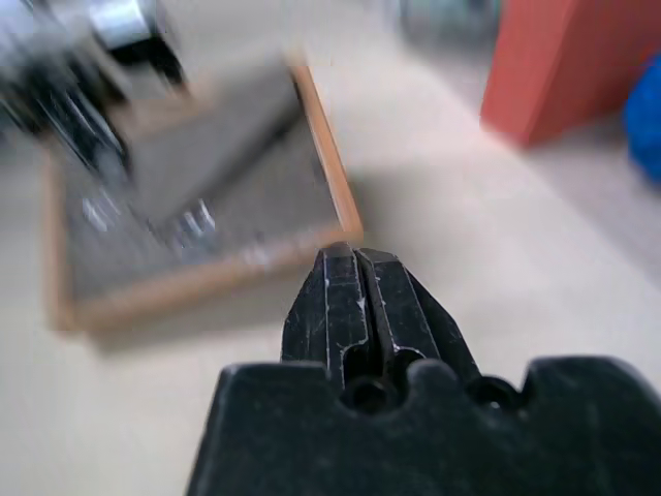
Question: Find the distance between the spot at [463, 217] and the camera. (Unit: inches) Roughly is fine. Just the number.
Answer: 11

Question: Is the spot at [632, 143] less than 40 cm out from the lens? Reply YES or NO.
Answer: YES

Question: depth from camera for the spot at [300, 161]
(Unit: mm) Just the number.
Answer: 235

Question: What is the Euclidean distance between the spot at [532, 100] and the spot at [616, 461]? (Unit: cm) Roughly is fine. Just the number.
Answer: 29

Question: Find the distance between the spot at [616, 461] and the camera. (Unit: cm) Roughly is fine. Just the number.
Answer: 5

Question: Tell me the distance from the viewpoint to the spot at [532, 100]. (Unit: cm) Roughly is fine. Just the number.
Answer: 28

